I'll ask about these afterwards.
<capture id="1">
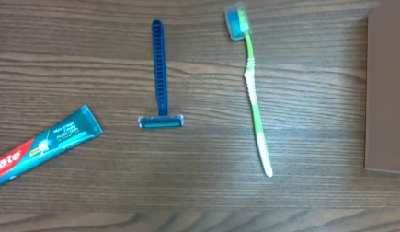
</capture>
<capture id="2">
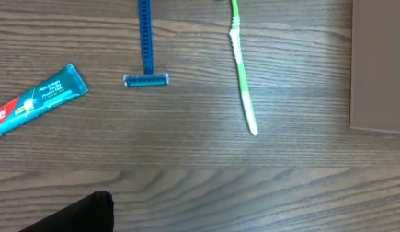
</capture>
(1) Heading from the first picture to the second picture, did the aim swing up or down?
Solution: down
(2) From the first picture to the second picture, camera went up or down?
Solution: down
